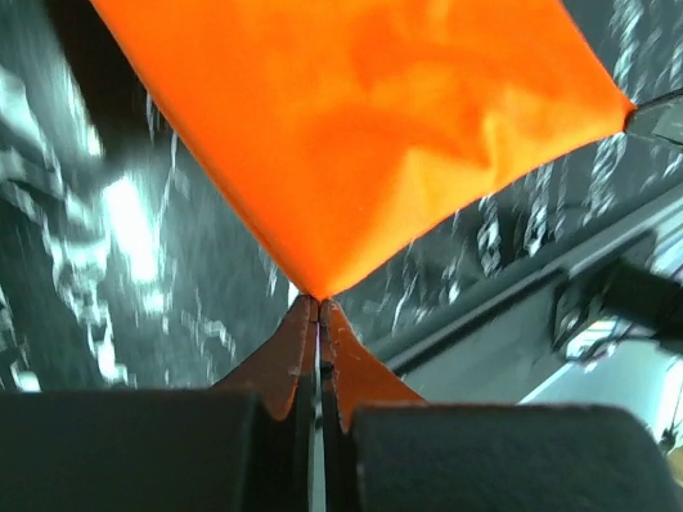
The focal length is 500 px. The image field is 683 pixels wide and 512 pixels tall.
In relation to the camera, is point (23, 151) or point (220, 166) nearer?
point (220, 166)

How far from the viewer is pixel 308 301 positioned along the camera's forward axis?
0.137 m

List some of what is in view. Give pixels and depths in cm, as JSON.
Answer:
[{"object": "orange shirt", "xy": [350, 84], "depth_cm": 19.2}]

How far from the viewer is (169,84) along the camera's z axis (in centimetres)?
15.9

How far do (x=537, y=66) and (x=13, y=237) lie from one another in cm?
24.3

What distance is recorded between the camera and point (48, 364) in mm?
221

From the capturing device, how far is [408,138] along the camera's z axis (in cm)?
19.1

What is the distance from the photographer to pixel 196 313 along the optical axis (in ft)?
0.849

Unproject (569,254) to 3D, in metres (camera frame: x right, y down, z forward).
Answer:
(0.220, -0.002, 0.490)

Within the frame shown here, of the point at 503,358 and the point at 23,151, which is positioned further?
the point at 503,358

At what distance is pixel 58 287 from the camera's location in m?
0.213

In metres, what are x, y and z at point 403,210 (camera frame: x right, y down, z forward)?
(0.022, -0.016, 0.177)

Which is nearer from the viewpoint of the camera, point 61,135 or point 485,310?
point 61,135

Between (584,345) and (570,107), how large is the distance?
15.26 inches

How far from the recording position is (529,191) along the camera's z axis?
0.413 metres

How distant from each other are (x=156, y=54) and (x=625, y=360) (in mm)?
709

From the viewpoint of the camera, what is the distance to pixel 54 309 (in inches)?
8.45

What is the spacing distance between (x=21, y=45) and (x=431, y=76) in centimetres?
16.0
